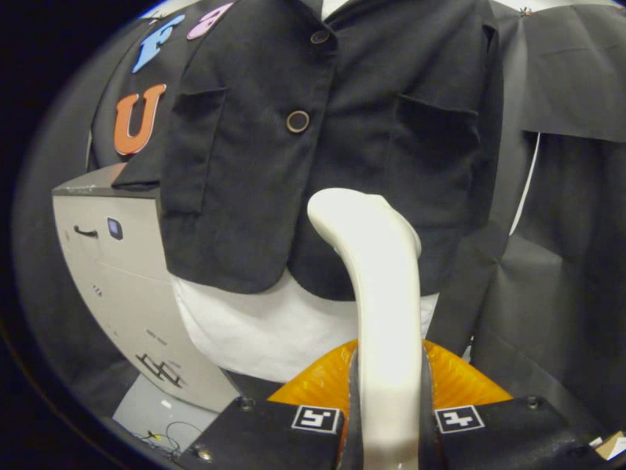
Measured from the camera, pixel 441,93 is 20 cm away.
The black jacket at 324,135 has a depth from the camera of 23 cm.
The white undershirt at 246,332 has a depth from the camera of 27 cm.
